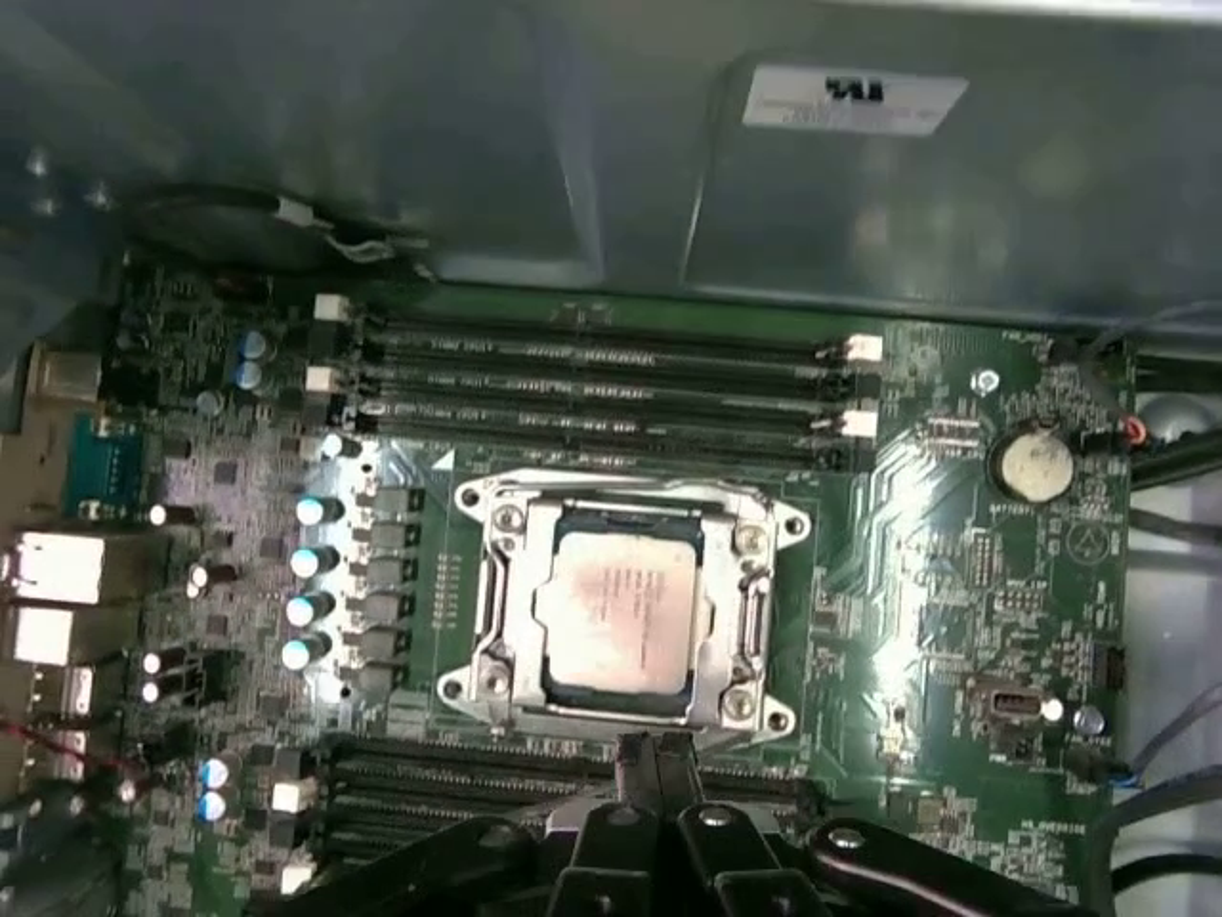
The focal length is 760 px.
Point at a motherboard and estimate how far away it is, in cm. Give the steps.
Location: (482, 530)
Edges: (149, 586), (1121, 608)
Span in pixels = sqrt((1121 - 149)^2 + (608 - 586)^2) = 972 px
True span: about 28.6 cm
Depth = focal length * true span / span in pixels = 760 * 28.6 / 972 = 22.4 cm
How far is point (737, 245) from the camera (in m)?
0.183
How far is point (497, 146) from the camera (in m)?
0.143
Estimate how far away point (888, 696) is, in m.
0.217
